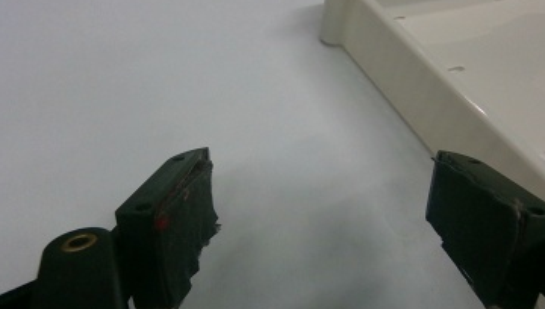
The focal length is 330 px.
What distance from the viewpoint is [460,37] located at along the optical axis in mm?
200

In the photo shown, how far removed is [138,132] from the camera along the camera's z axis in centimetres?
14.9

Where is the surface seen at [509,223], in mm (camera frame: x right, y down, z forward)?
(48, 14, 63)

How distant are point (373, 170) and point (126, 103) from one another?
11.8 centimetres

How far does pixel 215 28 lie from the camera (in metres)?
0.200

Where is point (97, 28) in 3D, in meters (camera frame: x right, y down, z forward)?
(-0.100, -0.073, 0.195)

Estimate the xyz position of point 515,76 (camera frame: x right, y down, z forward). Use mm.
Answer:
(138, -44, 179)

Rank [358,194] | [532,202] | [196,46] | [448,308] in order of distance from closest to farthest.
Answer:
[532,202]
[448,308]
[358,194]
[196,46]

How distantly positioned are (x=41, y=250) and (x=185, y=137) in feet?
0.218

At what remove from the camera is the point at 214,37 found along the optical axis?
195 millimetres

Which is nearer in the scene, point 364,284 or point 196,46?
point 364,284

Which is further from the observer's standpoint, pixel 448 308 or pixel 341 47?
pixel 341 47

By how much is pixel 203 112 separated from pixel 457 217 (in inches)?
4.61

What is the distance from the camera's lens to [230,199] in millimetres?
131

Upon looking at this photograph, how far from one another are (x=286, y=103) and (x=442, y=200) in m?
0.096

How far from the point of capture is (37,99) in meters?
0.160

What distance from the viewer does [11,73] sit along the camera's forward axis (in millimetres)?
169

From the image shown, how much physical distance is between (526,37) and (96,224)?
0.864ft

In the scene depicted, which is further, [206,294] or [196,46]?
[196,46]

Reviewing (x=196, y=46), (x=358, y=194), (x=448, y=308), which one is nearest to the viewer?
(x=448, y=308)

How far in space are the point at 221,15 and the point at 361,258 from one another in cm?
16.7

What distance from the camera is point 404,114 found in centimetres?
15.6

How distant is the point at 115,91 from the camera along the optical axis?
0.164 metres
